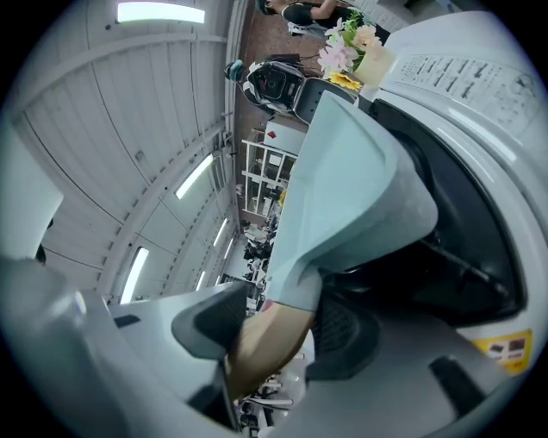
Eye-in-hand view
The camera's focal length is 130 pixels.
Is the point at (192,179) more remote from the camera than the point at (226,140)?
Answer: Nope.
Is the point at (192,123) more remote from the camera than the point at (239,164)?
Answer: Nope.
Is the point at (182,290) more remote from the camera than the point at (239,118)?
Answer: Yep.
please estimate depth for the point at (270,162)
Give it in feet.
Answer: About 10.2 ft.
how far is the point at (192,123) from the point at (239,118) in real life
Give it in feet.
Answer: About 4.3 ft.
